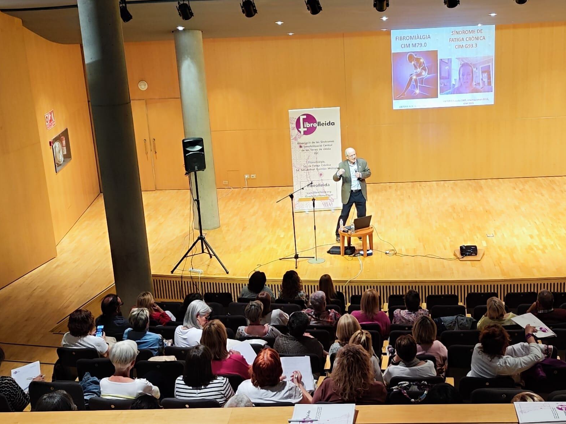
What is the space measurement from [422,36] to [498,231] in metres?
4.81

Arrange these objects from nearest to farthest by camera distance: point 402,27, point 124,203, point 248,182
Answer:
1. point 124,203
2. point 402,27
3. point 248,182

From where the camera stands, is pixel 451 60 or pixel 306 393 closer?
pixel 306 393

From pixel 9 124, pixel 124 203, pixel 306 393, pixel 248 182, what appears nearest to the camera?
pixel 306 393

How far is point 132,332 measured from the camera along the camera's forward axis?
5940 mm

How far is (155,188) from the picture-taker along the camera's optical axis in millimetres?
15377

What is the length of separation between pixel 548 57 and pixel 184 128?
7.45 m

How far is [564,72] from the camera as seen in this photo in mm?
13954

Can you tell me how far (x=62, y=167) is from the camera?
1257 cm

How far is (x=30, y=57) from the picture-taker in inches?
446

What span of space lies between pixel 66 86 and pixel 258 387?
10.5 meters

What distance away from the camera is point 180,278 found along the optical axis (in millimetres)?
9883

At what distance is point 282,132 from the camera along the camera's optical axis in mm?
14752

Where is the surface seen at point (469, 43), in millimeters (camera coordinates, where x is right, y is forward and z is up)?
(3705, 13782, 3351)

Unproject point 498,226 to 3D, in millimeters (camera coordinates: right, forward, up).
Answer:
(3469, 11215, -231)

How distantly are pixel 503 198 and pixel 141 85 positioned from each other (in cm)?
775

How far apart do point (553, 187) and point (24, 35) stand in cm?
1003

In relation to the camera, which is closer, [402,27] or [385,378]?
[385,378]

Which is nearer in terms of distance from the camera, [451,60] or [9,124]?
[9,124]

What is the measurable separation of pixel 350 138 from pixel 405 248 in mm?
4750

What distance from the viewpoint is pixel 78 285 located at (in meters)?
10.1

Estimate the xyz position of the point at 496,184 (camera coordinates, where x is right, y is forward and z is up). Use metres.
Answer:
(4.34, 14.14, 0.56)

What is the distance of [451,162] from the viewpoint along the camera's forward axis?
576 inches
